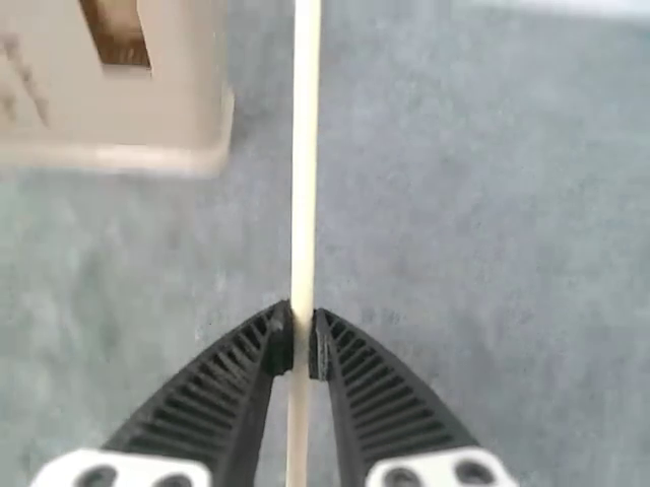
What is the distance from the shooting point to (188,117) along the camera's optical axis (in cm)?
23.2

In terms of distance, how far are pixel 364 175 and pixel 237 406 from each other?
20.2cm

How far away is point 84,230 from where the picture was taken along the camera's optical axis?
0.23 metres

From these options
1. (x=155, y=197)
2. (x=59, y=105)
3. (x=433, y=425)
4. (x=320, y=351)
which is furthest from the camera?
(x=155, y=197)

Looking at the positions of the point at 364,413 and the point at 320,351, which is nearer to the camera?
the point at 364,413

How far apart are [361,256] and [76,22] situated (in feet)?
0.54

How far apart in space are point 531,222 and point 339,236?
0.374ft

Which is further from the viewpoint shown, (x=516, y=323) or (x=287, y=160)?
(x=287, y=160)

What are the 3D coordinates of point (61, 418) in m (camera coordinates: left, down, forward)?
(0.109, 0.069, 0.183)

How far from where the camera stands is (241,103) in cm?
30.3

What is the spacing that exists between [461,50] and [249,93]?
175 mm

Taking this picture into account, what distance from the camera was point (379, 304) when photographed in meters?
0.23

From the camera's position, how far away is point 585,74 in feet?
1.18

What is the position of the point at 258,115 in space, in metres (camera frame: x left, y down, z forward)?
(0.050, -0.084, 0.298)

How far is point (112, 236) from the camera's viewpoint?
23.3 cm

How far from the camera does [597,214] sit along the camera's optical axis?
27.7 cm

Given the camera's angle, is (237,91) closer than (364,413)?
No

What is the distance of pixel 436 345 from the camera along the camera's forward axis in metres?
0.22

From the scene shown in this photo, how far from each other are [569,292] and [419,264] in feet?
0.26

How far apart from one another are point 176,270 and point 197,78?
0.09m

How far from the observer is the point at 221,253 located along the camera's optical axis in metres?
0.23

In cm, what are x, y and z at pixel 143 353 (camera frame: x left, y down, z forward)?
(8.4, 4.8, 20.1)

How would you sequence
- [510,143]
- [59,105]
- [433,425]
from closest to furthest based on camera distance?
[433,425], [59,105], [510,143]
